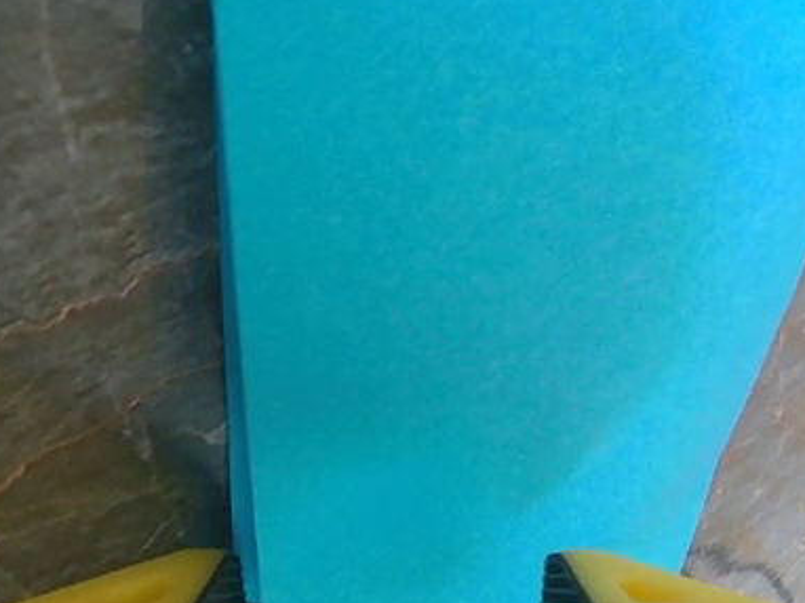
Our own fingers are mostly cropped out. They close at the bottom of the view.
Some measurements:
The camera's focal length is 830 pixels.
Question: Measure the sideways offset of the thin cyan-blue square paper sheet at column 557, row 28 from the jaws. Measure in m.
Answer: 0.015 metres to the right

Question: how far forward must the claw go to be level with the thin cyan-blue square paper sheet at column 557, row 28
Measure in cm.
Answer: Roughly 1.1 centimetres

